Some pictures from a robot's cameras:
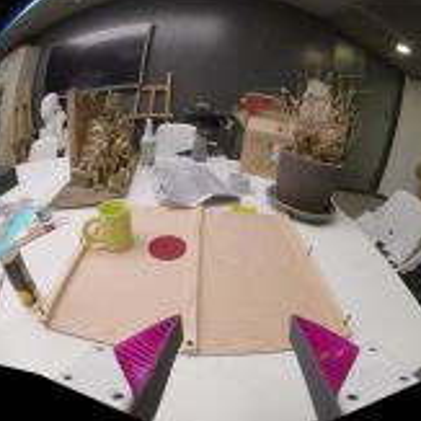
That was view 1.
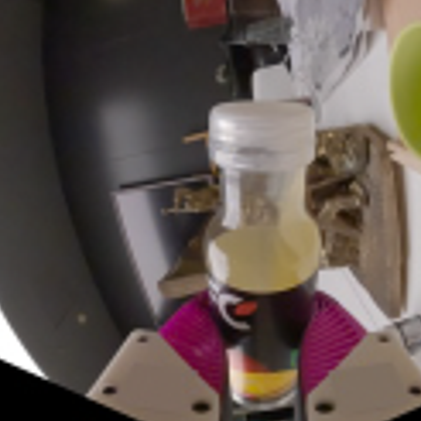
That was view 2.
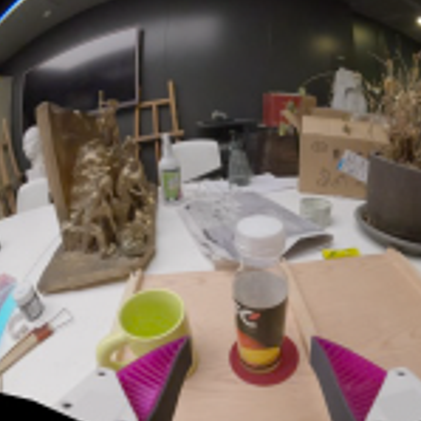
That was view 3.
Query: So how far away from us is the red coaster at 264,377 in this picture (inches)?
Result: 9.5 inches.
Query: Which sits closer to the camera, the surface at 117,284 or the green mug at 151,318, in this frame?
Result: The green mug at 151,318.
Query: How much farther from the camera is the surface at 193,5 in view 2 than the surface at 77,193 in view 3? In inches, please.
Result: 43.6 inches.
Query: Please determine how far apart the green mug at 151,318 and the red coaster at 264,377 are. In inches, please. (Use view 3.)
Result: 6.2 inches.
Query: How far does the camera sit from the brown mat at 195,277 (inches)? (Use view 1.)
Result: 16.6 inches.
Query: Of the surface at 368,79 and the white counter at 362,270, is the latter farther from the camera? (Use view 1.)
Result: No.
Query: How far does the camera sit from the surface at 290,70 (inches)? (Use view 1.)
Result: 88.8 inches.
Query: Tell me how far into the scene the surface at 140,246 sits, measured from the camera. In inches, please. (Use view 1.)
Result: 20.2 inches.
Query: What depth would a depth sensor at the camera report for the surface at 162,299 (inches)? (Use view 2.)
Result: 111.5 inches.
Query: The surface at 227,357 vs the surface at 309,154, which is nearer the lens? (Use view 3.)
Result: The surface at 227,357.
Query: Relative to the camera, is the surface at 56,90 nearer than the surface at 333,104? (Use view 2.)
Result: No.
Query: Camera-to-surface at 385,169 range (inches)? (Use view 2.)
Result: 12.3 inches.
